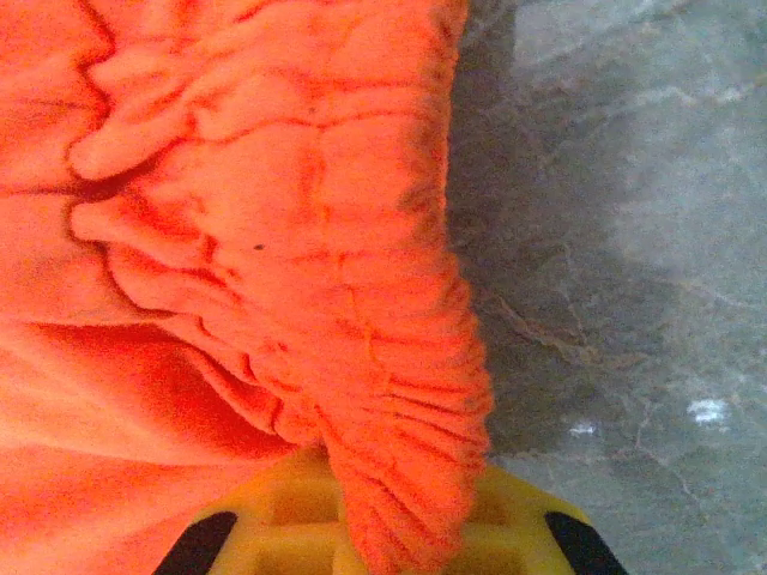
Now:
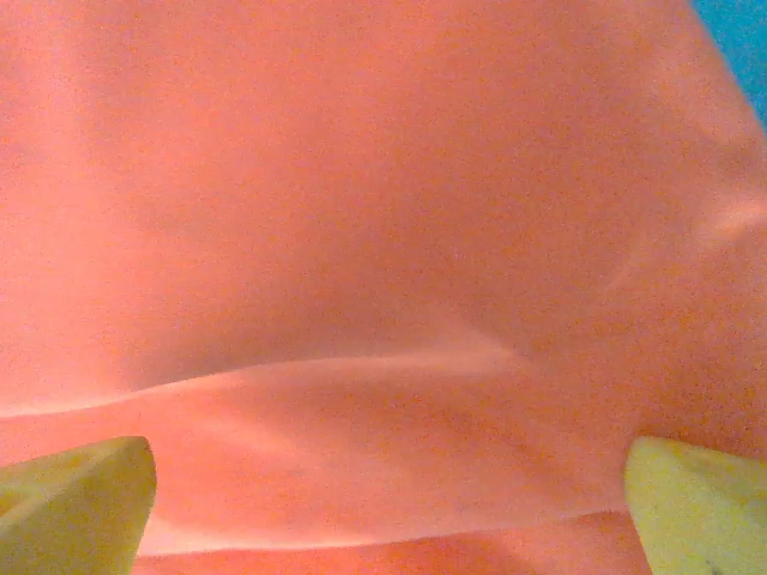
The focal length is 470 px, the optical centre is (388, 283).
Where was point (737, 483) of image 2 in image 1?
on the gripper
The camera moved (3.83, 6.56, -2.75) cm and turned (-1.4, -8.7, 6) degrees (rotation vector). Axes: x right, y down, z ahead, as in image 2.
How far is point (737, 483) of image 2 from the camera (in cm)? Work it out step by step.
In image 1: it moves with the camera, so can't triangulate
Estimated depth ~ 7.1 cm
